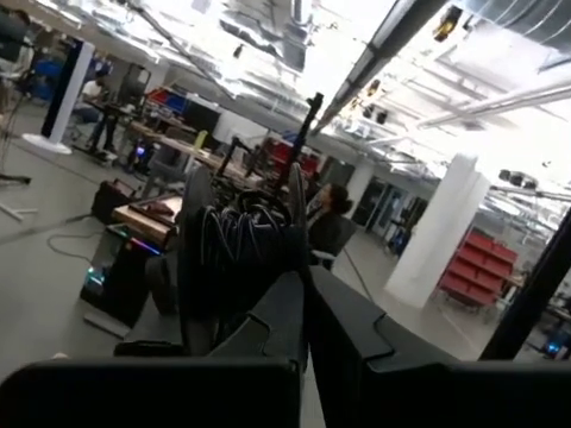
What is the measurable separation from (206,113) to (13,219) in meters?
3.193

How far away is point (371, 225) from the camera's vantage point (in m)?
6.141

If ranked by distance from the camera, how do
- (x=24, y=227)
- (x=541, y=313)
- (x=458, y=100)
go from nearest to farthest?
(x=541, y=313)
(x=24, y=227)
(x=458, y=100)

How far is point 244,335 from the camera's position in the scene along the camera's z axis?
0.216ft

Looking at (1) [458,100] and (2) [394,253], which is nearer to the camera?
(1) [458,100]

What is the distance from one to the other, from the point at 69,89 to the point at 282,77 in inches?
125.23

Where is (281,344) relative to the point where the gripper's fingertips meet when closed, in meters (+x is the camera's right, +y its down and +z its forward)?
(-0.006, 0.001, -0.047)

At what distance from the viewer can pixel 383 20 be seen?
99.50 inches

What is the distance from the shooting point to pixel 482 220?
18.969ft

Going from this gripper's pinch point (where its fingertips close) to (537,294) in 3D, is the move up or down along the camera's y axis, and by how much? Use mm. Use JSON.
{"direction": "down", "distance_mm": 114}

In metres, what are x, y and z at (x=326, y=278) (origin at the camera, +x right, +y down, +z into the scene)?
(0.010, 0.016, 0.094)

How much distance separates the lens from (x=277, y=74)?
18.213 feet

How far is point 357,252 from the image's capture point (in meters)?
6.192

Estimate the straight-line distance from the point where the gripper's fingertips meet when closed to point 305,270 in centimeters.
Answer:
1.0

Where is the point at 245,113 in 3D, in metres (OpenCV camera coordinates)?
(-0.598, -1.491, 5.712)

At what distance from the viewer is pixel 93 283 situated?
2496mm

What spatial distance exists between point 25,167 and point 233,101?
286.0 centimetres

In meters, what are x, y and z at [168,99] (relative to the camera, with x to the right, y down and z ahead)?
(-1.735, -1.695, 5.619)

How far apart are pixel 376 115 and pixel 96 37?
4223 millimetres

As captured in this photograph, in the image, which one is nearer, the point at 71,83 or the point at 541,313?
the point at 541,313

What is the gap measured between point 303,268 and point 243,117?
5.821m

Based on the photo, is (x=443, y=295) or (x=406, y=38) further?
(x=443, y=295)

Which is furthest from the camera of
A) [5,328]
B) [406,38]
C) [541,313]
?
[406,38]

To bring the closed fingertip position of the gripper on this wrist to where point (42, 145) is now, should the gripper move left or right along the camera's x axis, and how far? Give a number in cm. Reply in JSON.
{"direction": "left", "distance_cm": 203.0}

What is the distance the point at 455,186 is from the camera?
213.91 inches

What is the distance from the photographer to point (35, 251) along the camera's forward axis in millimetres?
2754

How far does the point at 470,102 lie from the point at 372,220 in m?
2.164
